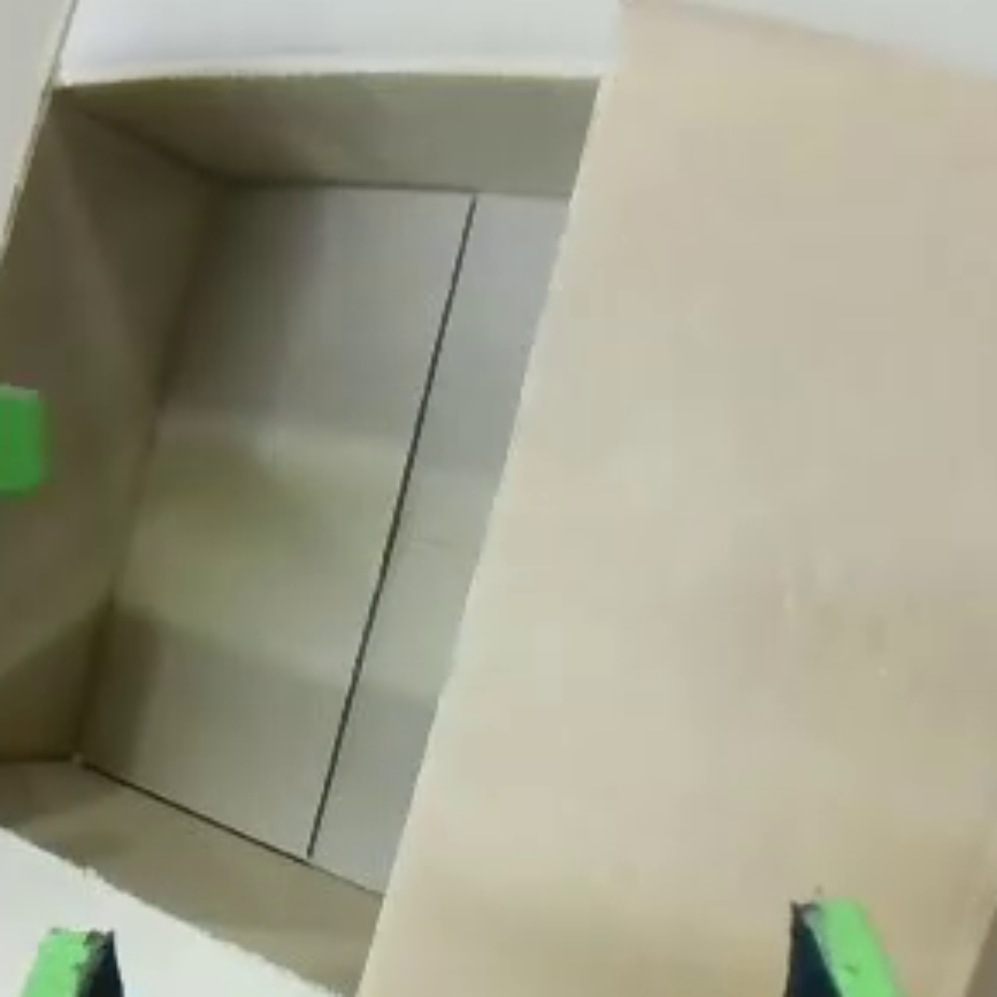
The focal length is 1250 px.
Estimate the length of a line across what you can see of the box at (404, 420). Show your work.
Actual size ~ 25.3 cm
Edge pixels: (275, 960), (488, 74)
Apparent size = sqrt((488 - 275)**2 + (960 - 74)**2) = 911 px
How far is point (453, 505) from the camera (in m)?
0.418
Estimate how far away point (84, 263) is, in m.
0.437
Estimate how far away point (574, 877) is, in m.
0.253
